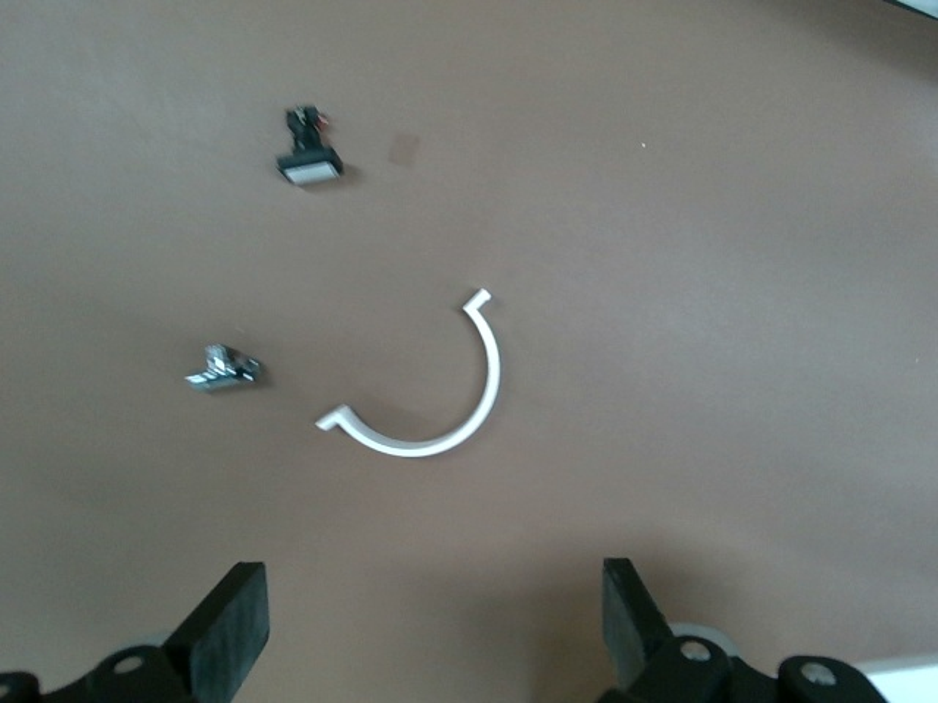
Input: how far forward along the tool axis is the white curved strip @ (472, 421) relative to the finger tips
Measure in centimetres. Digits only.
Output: 35.4
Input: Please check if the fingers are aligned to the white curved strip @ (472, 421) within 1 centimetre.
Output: no
